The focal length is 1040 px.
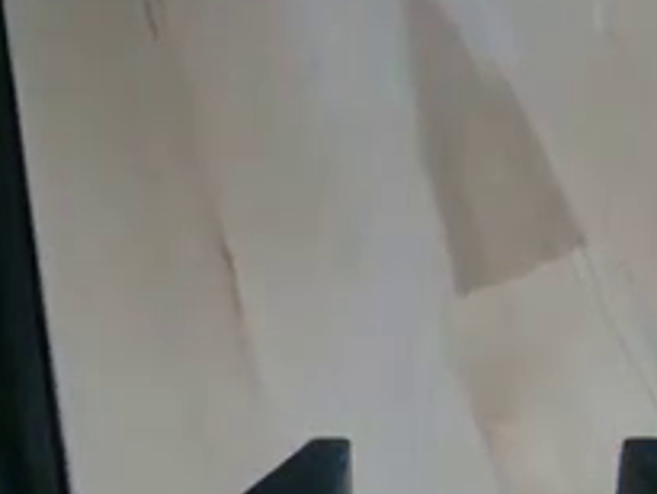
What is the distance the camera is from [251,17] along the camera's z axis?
30.4 cm

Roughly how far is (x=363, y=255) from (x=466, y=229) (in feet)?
0.083

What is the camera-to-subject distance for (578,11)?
0.270 meters

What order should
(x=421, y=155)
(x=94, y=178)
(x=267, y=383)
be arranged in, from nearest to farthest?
(x=267, y=383), (x=421, y=155), (x=94, y=178)

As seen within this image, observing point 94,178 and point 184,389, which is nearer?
point 184,389

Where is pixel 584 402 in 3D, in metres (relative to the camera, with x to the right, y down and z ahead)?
(0.054, 0.033, 0.216)

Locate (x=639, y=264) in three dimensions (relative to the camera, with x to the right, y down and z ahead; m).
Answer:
(0.069, 0.004, 0.228)

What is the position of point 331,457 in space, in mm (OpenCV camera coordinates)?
(0, 20, 100)

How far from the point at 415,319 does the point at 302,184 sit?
0.051 m

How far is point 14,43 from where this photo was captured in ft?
1.075

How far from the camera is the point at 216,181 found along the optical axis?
277 mm

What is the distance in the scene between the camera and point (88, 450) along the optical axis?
0.809 feet

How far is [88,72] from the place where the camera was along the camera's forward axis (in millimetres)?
312

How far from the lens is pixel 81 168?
293 mm

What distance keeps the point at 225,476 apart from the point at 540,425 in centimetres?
7.1

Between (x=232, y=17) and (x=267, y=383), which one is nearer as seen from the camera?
(x=267, y=383)

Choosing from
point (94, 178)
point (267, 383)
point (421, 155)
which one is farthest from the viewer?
point (94, 178)

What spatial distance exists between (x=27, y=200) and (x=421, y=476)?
14.1 cm

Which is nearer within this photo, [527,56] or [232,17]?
[527,56]

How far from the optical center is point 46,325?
10.61 inches

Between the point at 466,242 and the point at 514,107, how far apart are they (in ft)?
0.131

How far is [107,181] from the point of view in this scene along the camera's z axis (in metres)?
0.288

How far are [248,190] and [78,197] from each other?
5.0 cm
